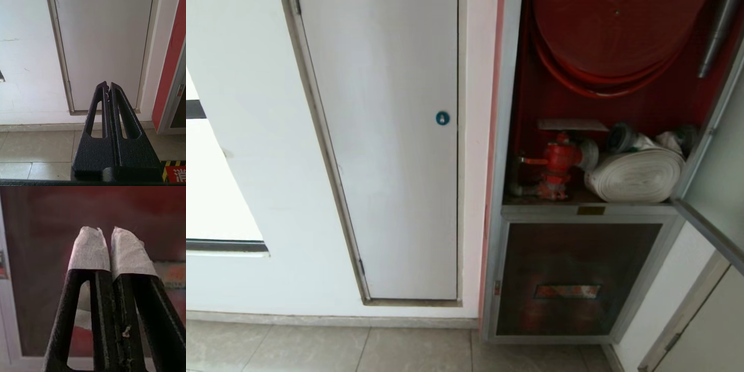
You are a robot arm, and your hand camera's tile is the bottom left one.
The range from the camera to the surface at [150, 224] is 87 centimeters.
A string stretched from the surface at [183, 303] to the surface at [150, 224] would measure 26 centimeters.
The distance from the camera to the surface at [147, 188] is 81 centimeters.
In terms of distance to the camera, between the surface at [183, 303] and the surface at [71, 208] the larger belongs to the surface at [183, 303].
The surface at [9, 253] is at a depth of 92 centimeters.
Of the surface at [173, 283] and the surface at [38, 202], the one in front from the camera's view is the surface at [38, 202].
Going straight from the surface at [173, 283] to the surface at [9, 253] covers 39 centimeters.
